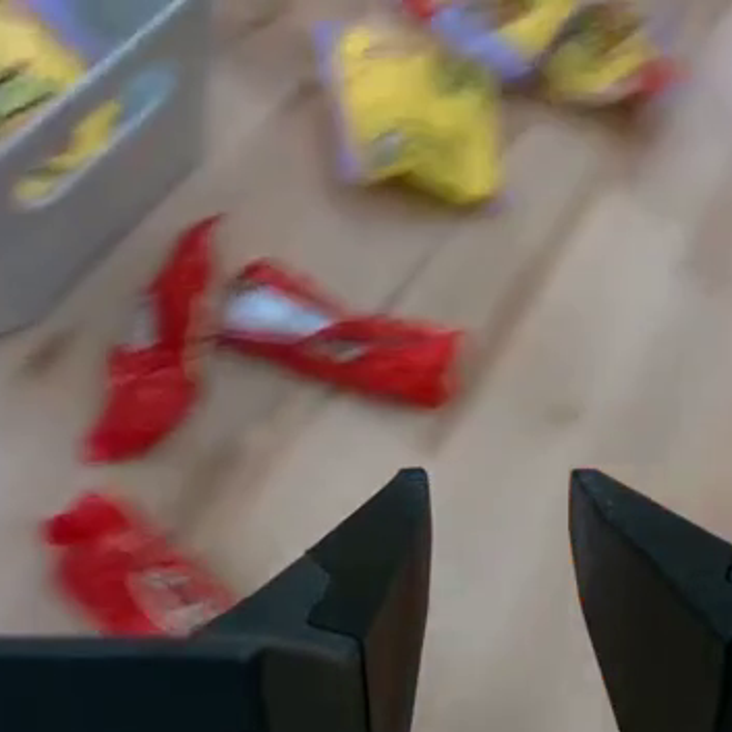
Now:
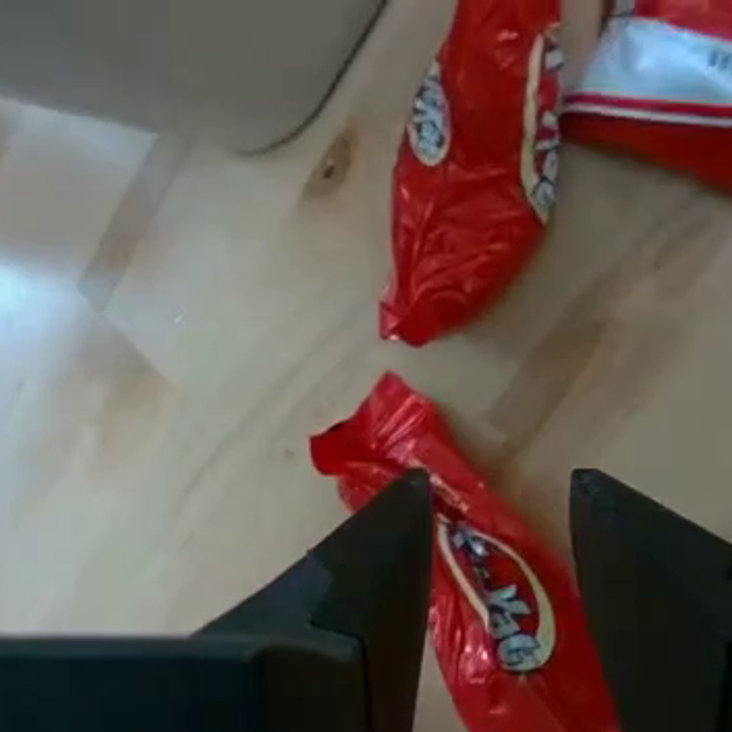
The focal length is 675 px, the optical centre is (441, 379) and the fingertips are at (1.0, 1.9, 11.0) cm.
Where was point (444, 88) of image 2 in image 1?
[150, 309]
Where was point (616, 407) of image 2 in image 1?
[244, 501]
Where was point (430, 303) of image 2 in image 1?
[132, 434]
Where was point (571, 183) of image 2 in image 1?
[216, 371]
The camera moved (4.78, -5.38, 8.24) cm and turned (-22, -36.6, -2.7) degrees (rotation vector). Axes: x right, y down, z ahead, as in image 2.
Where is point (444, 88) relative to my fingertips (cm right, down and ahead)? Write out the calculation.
Same point in image 1: (150, 309)
Lens distortion: small
Corrected for the turn = (150, 309) rotated by (22, 36.6, 2.7) degrees = (609, 21)
Parallax in x = 609 - 444 = 165 px
Pixels from centre = 609 - 441 = 168 px
Depth = (focal length * move right - pixels from centre * move ahead) / parallax = (675 * 4.78 - 168 * 8.24) / 165 = (3226.5 - 1384.32) / 165 = 1842.18 / 165 = 11.2 cm
Right of the camera = (x - centre x) * depth / focal length = (444 - 441) * 11.2 / 675 = 0.0 cm
Down from the camera = (y - centre y) * depth / focal length = (88 - 379) * 11.2 / 675 = -4.8 cm
From the fingertips = (right, down, depth) - fingertips = (0.0, -4.8, 11.2) - (1.0, 1.9, 11.0) = (-1.0, -6.7, 0.2) cm
Between the fingers? no
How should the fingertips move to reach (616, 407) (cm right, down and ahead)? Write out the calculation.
Same point in image 1: (244, 501)
Lens distortion: small
Corrected for the turn = (244, 501) rotated by (22, 36.6, 2.7) degrees = (698, 230)
Parallax in y = 230 - 407 = -177 px
Pixels from centre = 230 - 379 = -149 px
Depth = (focal length * move down - pixels from centre * move ahead) / parallax = (675 * (-5.38) - (-149) * 8.24) / (-177) = (-3631.5 - (-1227.76)) / (-177) = -2403.74 / (-177) = 13.6 cm
Right of the camera = (x - centre x) * depth / focal length = (616 - 441) * 13.6 / 675 = 3.5 cm
Down from the camera = (y - centre y) * depth / focal length = (407 - 379) * 13.6 / 675 = 0.6 cm
From the fingertips = (right, down, depth) - fingertips = (3.5, 0.6, 13.6) - (1.0, 1.9, 11.0) = (2.5, -1.3, 2.6) cm
Between the fingers? no
